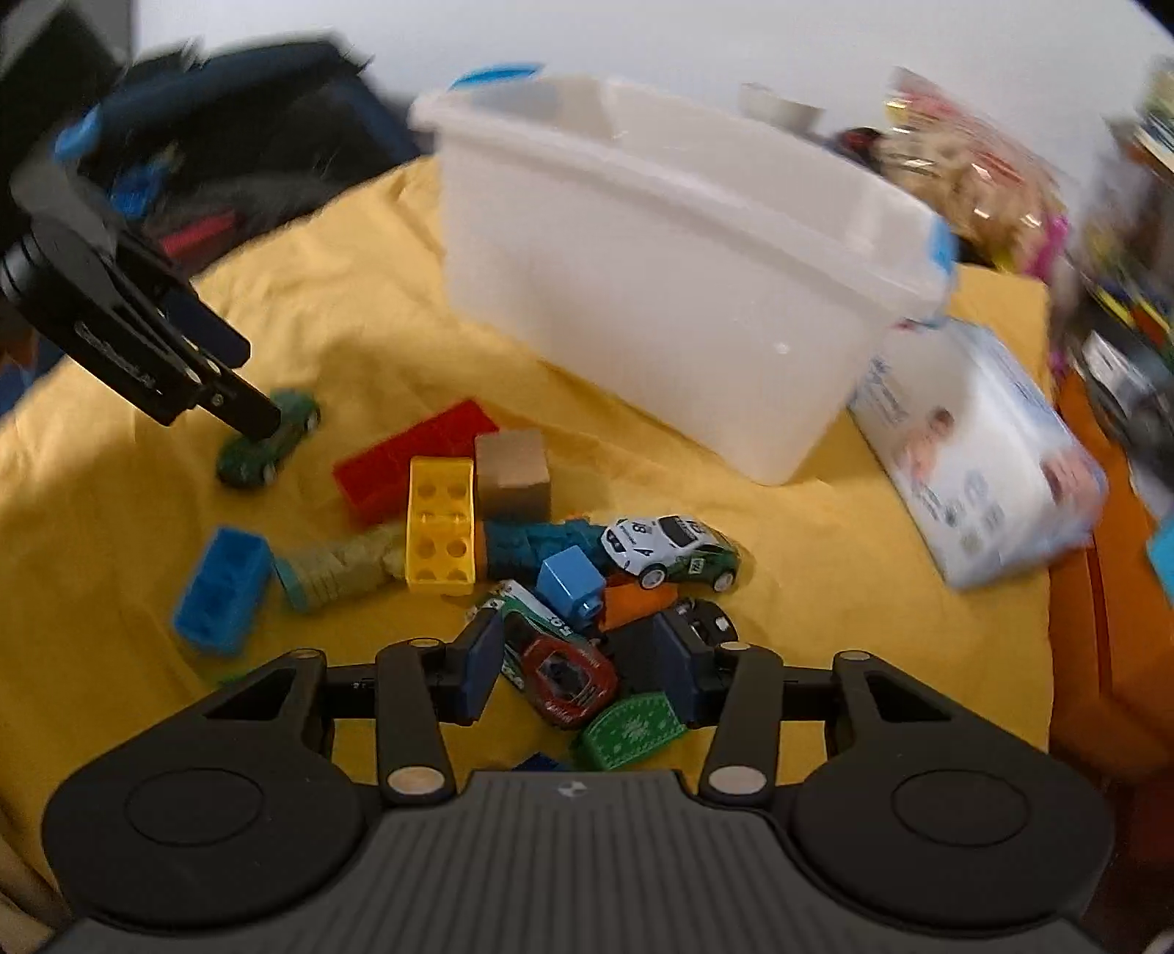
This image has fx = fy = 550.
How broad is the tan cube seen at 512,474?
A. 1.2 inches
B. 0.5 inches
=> A. 1.2 inches
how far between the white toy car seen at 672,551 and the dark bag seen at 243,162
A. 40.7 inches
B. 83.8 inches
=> A. 40.7 inches
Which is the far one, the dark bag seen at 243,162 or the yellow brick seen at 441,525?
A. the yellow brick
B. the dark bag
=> B. the dark bag
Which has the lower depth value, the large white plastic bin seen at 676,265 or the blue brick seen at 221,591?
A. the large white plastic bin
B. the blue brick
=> B. the blue brick
